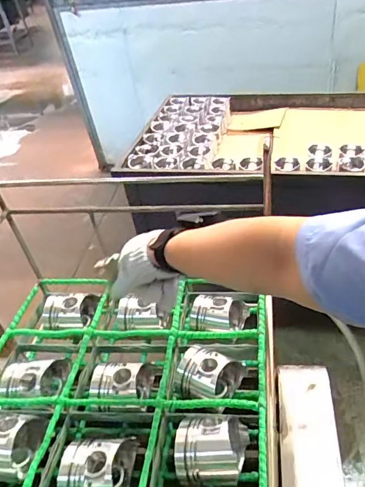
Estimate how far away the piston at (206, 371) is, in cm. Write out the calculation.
Opposite edges: (175, 371), (248, 371)
Physical span: about 12.3 cm
Apparent span = 248 - 175 = 73 px
Focal length: about 390 px
Depth = focal length * physical span / apparent span = 390 * 12.3 / 73 = 65.7 cm
